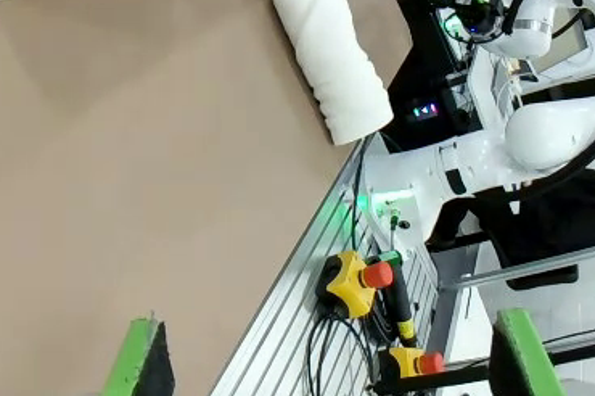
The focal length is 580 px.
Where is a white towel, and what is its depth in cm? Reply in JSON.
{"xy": [332, 53], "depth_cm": 65.7}
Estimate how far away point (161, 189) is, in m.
0.438
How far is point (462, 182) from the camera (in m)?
1.043
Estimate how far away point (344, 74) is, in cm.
66.6
